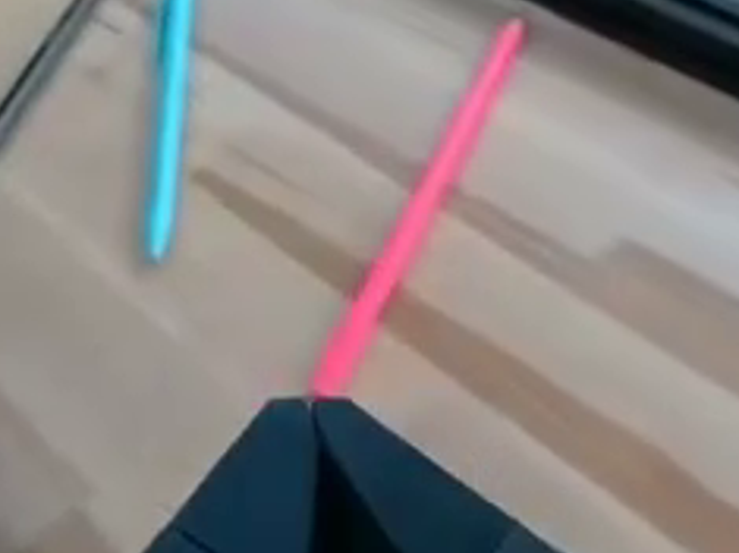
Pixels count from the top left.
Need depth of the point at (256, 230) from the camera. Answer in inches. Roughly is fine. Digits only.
12
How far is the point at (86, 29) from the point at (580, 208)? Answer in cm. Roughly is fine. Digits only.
20
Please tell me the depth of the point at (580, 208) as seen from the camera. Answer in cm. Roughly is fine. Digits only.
32
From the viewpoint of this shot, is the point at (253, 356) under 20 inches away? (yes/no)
yes
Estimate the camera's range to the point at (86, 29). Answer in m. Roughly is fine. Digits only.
0.38
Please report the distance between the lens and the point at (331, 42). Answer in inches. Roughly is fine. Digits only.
15
